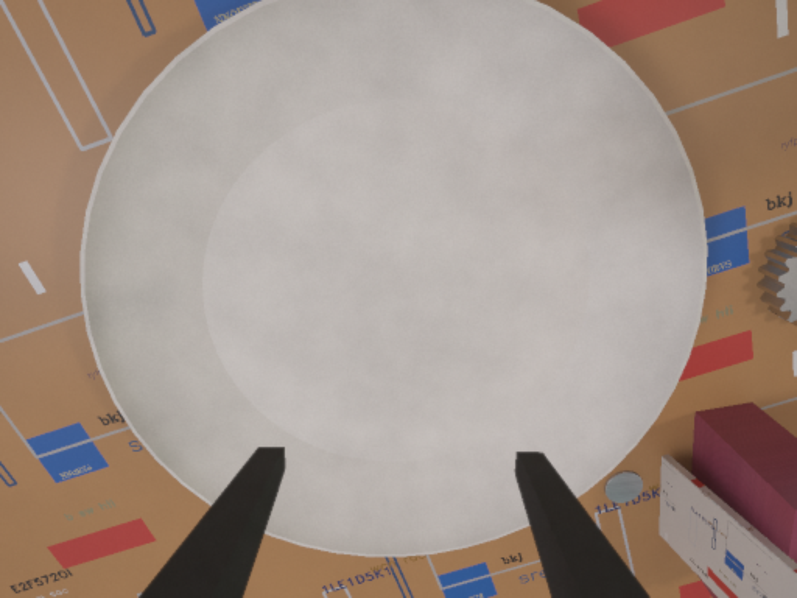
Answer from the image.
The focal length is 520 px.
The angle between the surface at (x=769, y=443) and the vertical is 0°.
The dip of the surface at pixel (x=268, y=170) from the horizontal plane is 0°.
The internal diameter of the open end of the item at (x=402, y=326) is 0.25 metres.
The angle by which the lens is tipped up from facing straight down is 22°.
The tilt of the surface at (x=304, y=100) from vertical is 65°.
